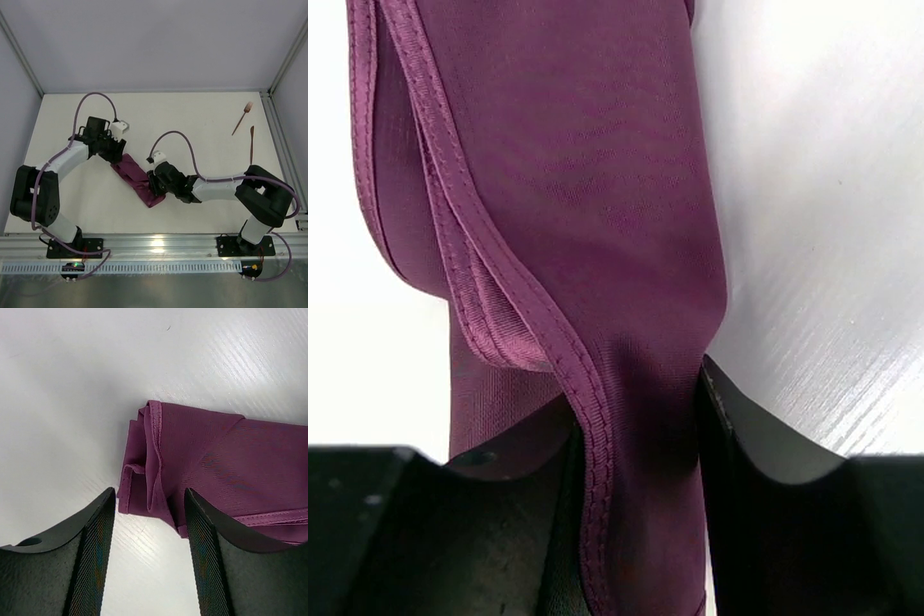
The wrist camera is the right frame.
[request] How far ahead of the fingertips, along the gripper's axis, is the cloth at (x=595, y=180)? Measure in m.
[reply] The cloth at (x=595, y=180): 0.033m.
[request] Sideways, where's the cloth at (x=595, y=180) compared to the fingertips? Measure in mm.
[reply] From here, 15mm left.
